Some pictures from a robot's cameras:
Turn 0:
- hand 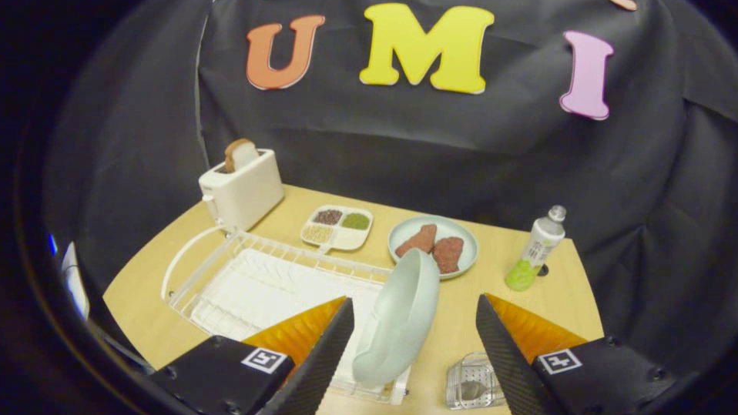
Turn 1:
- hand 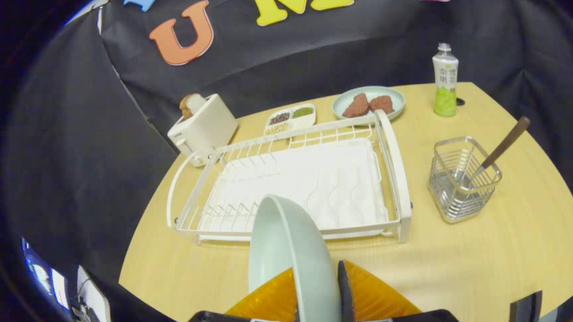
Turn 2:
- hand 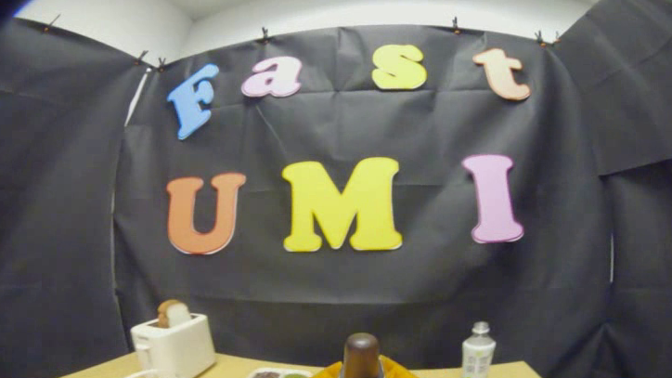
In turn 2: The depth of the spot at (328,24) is one hundred seventeen centimetres.
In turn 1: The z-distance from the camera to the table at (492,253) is sixteen centimetres.
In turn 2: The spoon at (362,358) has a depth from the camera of ten centimetres.
